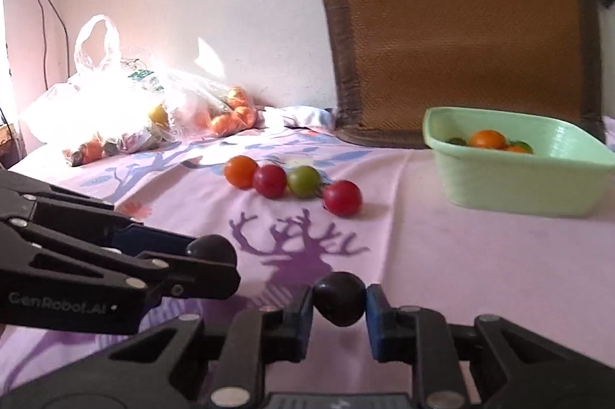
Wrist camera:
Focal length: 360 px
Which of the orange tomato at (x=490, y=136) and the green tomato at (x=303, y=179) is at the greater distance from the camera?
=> The orange tomato
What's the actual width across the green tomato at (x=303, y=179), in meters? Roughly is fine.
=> Around 0.03 m
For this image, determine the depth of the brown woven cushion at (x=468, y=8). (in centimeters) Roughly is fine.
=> Around 39 cm
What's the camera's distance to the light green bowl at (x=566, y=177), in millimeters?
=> Around 227 mm
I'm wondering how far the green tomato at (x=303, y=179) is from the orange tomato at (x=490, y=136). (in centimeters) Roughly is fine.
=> Around 20 cm
